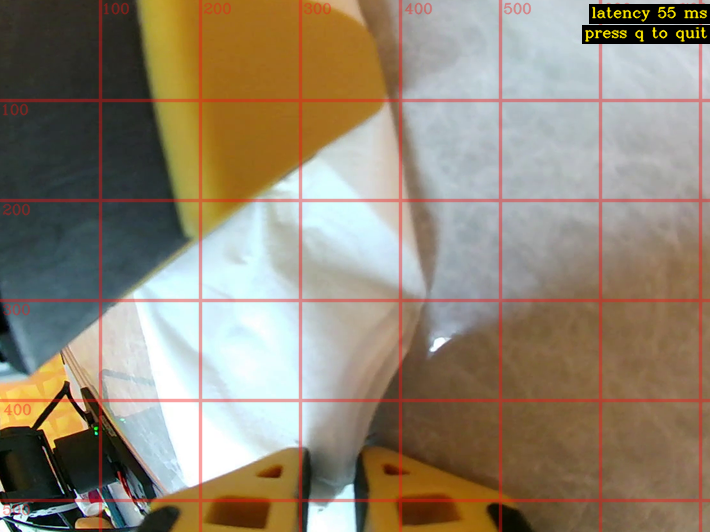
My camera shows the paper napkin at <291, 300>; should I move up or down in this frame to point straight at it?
Up.
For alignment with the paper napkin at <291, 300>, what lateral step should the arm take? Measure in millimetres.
8 millimetres to the left.
